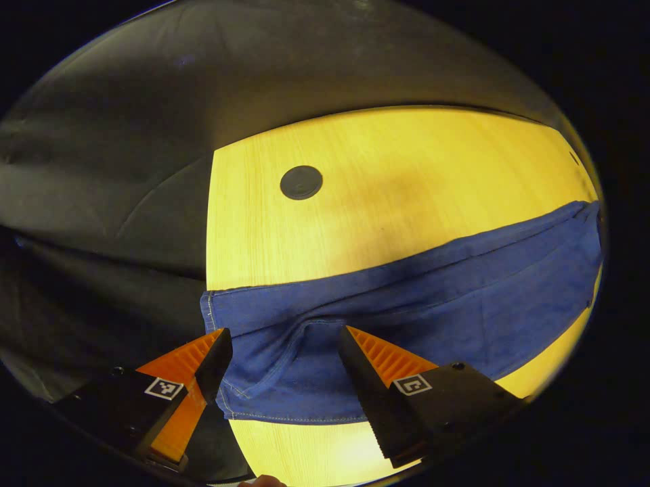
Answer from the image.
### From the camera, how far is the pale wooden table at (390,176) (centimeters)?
26 cm.

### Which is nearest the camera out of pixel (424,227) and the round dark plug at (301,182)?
Pixel (424,227).

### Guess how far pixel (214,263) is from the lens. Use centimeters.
26 cm.

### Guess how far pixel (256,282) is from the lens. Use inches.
9 in.

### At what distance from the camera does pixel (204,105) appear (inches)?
8 in.

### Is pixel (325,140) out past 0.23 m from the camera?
Yep.

